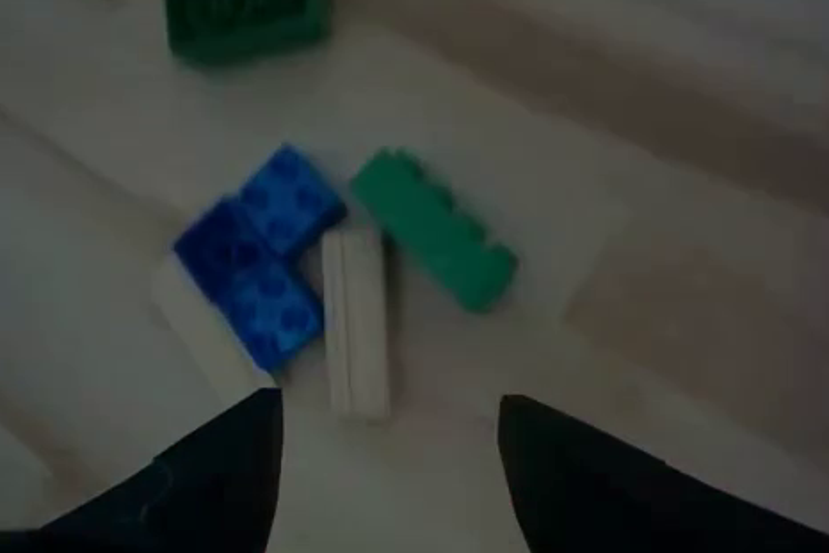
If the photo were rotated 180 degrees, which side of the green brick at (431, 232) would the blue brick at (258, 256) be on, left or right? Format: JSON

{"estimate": "right"}

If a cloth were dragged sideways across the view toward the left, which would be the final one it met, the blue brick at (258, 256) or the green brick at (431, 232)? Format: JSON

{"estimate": "the blue brick"}

